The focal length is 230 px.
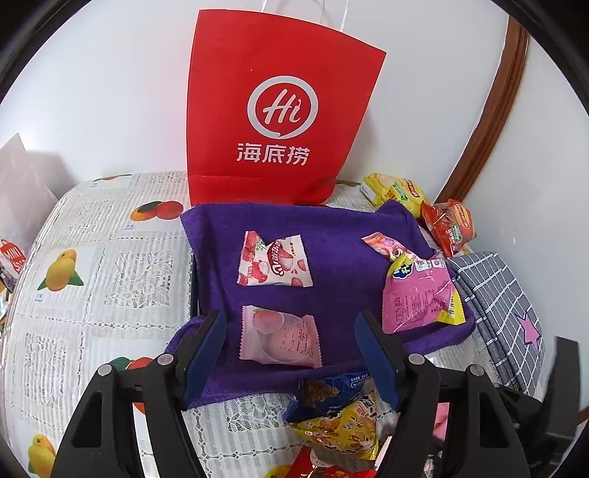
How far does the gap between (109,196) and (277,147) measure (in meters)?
0.288

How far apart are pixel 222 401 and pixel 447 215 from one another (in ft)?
1.543

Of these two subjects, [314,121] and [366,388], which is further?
[314,121]

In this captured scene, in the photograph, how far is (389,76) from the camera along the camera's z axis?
29.6cm

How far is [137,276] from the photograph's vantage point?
208mm

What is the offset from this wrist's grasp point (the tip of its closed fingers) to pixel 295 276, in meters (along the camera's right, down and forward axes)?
(0.006, -0.012, 0.114)

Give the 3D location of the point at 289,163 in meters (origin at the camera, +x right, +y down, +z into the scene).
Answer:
(-0.001, -0.124, 0.290)

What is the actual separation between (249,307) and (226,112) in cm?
21.2

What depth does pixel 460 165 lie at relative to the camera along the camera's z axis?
494 mm

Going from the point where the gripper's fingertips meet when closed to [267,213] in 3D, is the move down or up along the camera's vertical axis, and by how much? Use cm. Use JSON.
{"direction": "up", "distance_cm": 8.8}

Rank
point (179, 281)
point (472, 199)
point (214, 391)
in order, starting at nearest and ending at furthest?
point (214, 391)
point (179, 281)
point (472, 199)

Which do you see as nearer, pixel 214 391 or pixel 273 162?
pixel 214 391

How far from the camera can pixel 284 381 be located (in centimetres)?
14.8

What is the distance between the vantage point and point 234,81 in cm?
18.5

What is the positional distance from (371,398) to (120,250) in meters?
0.315

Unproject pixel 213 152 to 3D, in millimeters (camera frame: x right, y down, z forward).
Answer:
(-96, -129, 251)

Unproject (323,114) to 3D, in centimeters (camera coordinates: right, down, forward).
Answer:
(4.0, -17.4, 24.0)

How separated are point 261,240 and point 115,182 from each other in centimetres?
31.4

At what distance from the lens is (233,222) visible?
0.267 metres

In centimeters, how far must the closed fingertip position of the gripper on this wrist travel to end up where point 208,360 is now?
5.9

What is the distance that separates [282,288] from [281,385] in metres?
0.111

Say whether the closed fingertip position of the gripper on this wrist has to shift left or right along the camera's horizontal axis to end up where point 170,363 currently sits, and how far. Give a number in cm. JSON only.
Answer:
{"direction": "left", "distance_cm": 4.4}

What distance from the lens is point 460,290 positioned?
0.299 meters

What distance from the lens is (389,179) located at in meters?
0.401

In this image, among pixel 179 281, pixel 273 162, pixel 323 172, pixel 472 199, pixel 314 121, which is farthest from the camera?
pixel 472 199

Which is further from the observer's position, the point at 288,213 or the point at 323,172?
the point at 323,172

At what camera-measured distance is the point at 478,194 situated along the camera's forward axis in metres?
0.488
